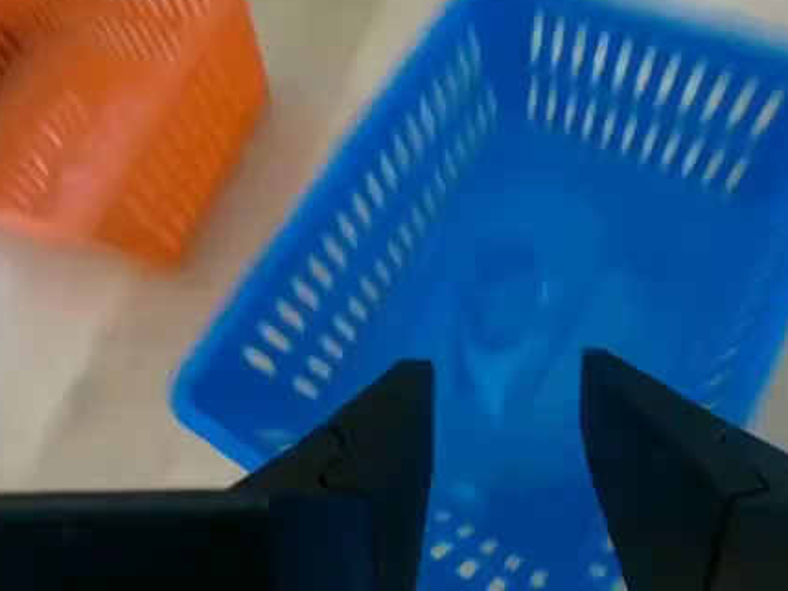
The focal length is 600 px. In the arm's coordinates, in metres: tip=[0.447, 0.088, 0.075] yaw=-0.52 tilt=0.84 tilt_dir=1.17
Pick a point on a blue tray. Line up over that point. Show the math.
Blue tray: at (665, 205)
Spot straight below the gripper: (519, 446)
Offset right in the picture ≈ 0.052 m
Offset up in the picture ≈ 0.075 m
Picture right, in the arm's axes = (cos(yaw), sin(yaw)) = (cos(-0.52), sin(-0.52)) = (0.868, -0.497)
Picture up, in the arm's axes = (-sin(yaw), cos(yaw)) = (0.497, 0.868)
Move = offset right * picture right + offset up * picture up = 0.052 * (0.868, -0.497) + 0.075 * (0.497, 0.868) = (0.082, 0.039) m
Target = tip + move = (0.447, 0.088) + (0.082, 0.039) = (0.529, 0.127) m
Length of the move = sqrt(0.082^2 + 0.039^2) = 0.091 m
Already lined up (within 0.02 m)? 0.091 >= 0.02, so no
